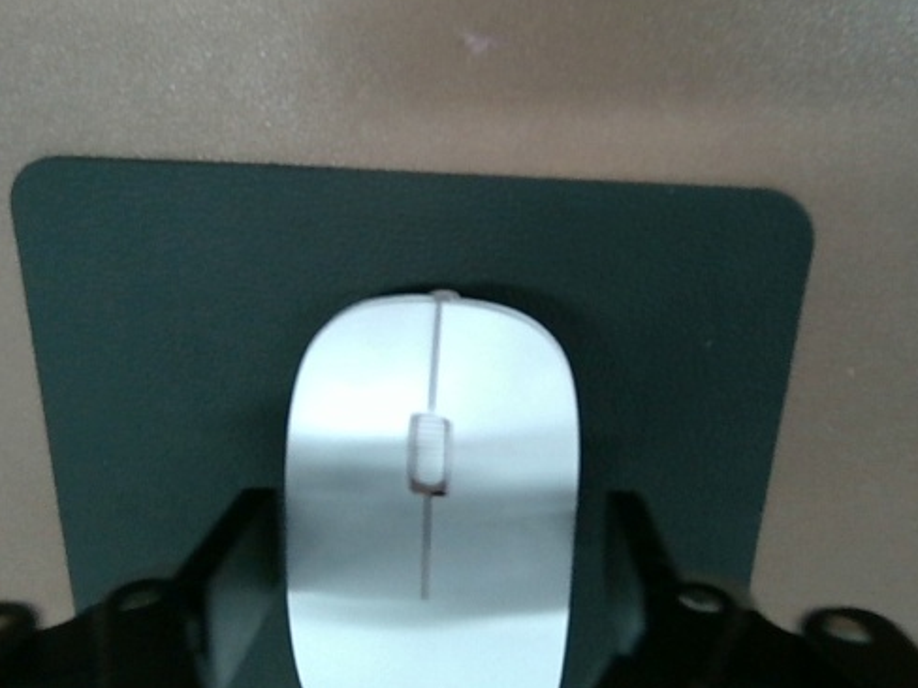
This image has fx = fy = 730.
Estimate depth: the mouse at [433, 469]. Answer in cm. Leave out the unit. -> 13.9
